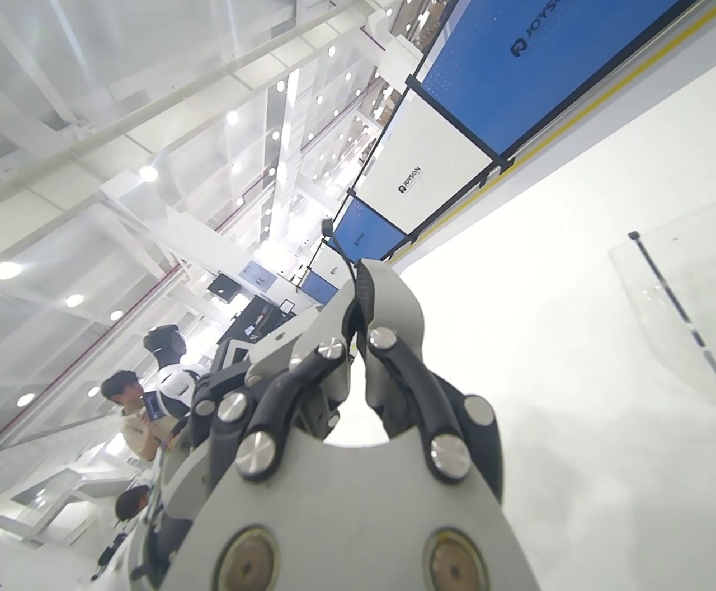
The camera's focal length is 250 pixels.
### how far away is pixel x=300, y=116 from the camera in this shot
I need it in metres. Leave out the unit.
5.04

### What's the range from the camera to pixel x=118, y=166 in metres? Leave out the unit.
3.08

### Can you tell how far pixel x=137, y=118 is from the camera in metres? Leave out the unit.
3.22

### Guess how far pixel x=328, y=182 is from the lens. I need it in metres. Leave out the unit.
6.12

### depth from camera for pixel x=91, y=449
I need it in metres. Leave out the unit.
4.14

### pixel x=108, y=439 or pixel x=354, y=400 nearer to camera
pixel x=354, y=400

